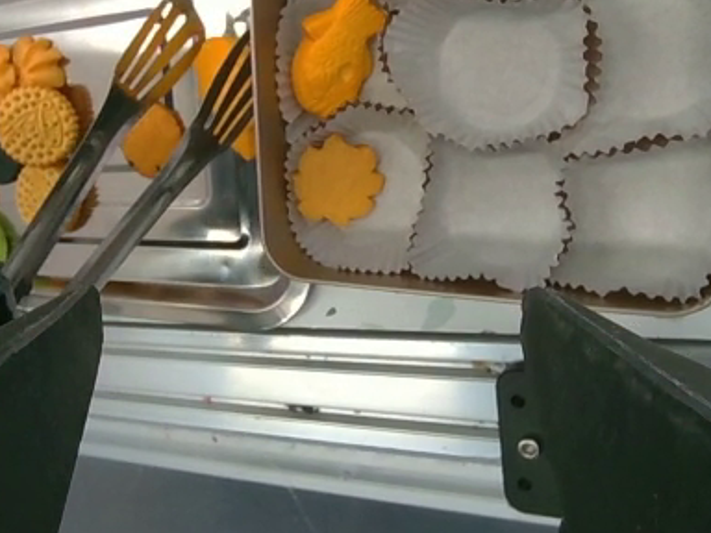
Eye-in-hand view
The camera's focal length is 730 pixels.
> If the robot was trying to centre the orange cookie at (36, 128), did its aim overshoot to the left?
No.
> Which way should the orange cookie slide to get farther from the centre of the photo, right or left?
Left.
